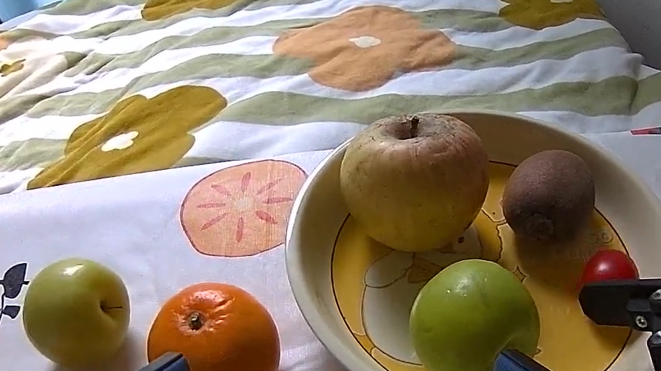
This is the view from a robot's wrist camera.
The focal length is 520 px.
Operator: If I want a cropped picture showing the large yellowish apple at <414, 181> without the kiwi, should I cut from the left or right side?
Robot: right
Operator: Reading the photo as a north-up map, which of the large yellowish apple at <414, 181> or the green apple at <472, 326> would you reach first when walking in from its southern edge?
Robot: the green apple
Operator: If the photo were a map with north at the top, would the green apple at <472, 326> be north of the kiwi?
Robot: no
Operator: Turn the picture a quarter turn clockwise: would the large yellowish apple at <414, 181> be below or above the kiwi?
Robot: above
